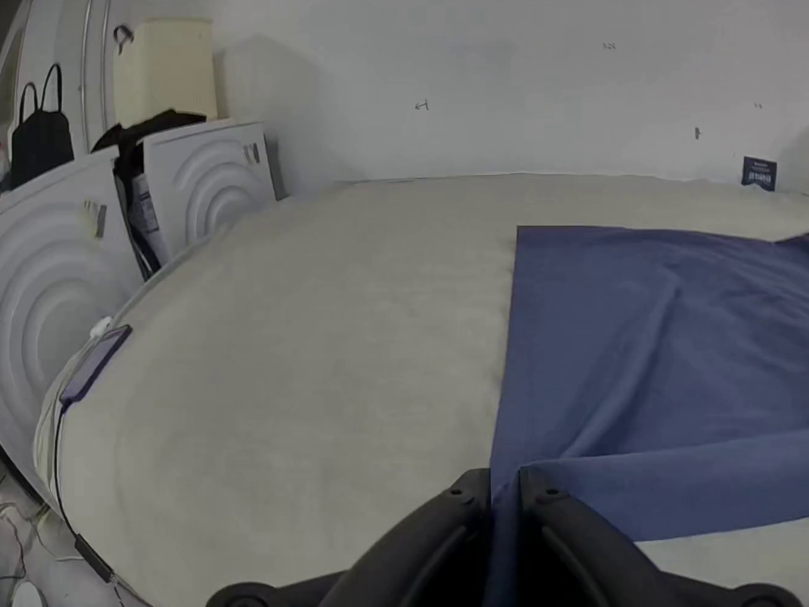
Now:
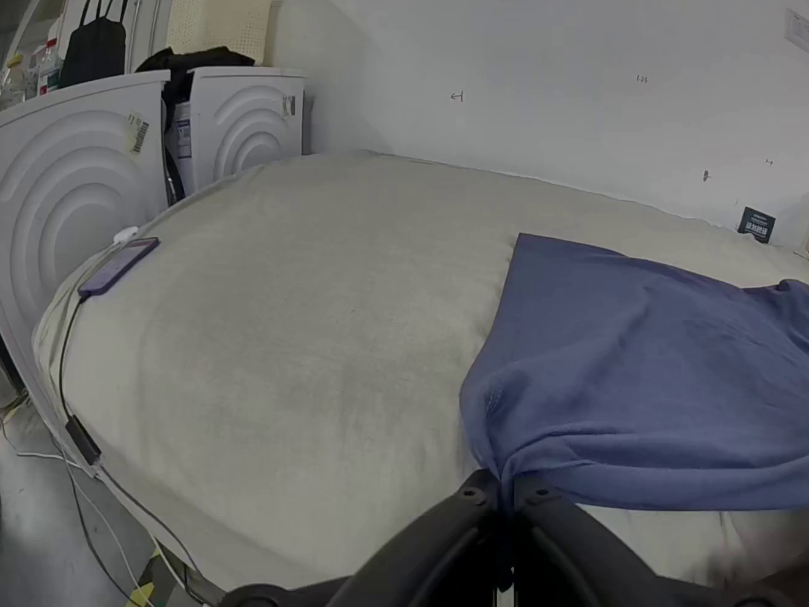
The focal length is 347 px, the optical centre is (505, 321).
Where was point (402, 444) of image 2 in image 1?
hidden
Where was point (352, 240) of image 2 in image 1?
[322, 288]
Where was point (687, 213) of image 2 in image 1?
[686, 175]
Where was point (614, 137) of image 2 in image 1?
[593, 112]
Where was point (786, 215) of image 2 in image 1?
[786, 156]
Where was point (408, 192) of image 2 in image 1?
[383, 217]
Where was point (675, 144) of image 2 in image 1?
[658, 105]
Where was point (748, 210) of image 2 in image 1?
[747, 160]
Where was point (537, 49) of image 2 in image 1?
[491, 38]
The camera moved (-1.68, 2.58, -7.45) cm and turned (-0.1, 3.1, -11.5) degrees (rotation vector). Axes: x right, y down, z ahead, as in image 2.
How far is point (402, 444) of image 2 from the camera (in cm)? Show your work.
Same point in image 1: hidden, so can't triangulate
Estimated depth ~ 20.8 cm
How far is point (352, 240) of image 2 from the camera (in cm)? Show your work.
Same point in image 1: (322, 288)
Lens distortion: too large to triangulate
Estimated depth ~ 44.3 cm
